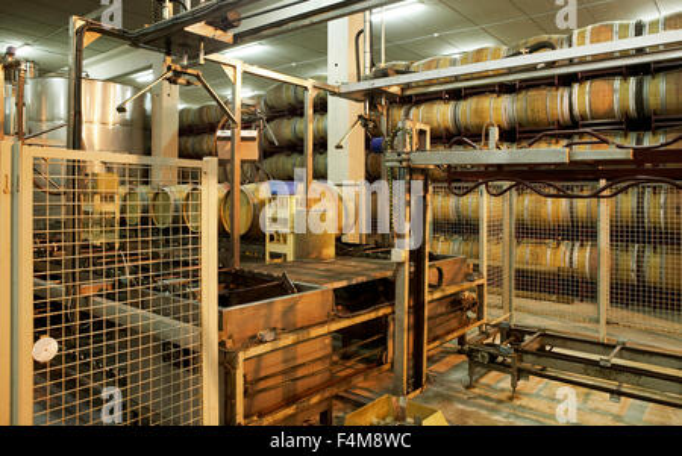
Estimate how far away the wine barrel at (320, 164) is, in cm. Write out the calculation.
Endpoints: (320, 153), (320, 179)
Physical size ≈ 40.0 cm
Size in pixels = 179 - 153 = 26 px
Focal length ≈ 500 px
Distance = focal length × physical size / size in pixels = 500 × 40.0 / 26 = 769.2 cm
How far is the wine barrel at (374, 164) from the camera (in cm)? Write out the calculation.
Endpoints: (374, 153), (374, 179)
Physical size ≈ 37.4 cm
Size in pixels = 179 - 153 = 26 px
Distance = focal length × physical size / size in pixels = 500 × 37.4 / 26 = 719.2 cm
